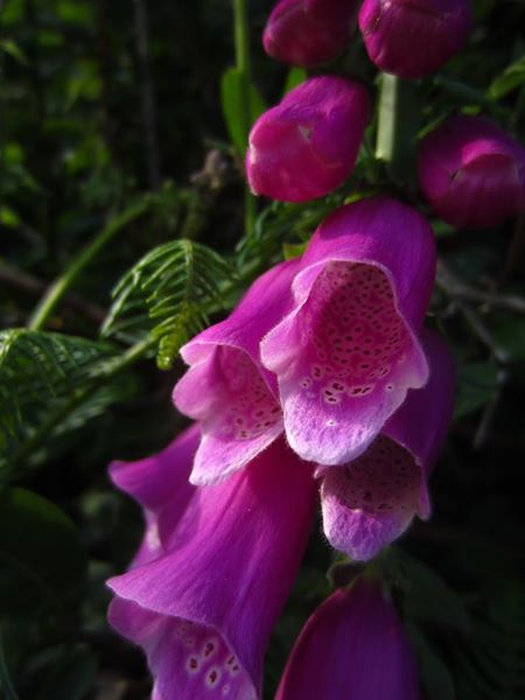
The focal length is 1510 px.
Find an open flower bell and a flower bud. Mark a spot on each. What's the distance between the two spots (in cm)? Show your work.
Open flower bell: at (352, 328), depth ~ 24.8 cm
Flower bud: at (308, 140), depth ~ 24.2 cm
Difference across the image ~ 3.1 cm
Depth difference = 24.8 - 24.2 = 0.6 cm
Straight-line distance = sqrt(difference across the image**2 + depth difference**2) = sqrt(3.1**2 + 0.6**2) = 3.2 cm
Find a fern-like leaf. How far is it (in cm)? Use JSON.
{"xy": [168, 296], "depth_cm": 25.7}
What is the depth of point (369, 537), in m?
0.235
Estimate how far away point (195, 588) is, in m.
0.242
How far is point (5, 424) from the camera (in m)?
0.266
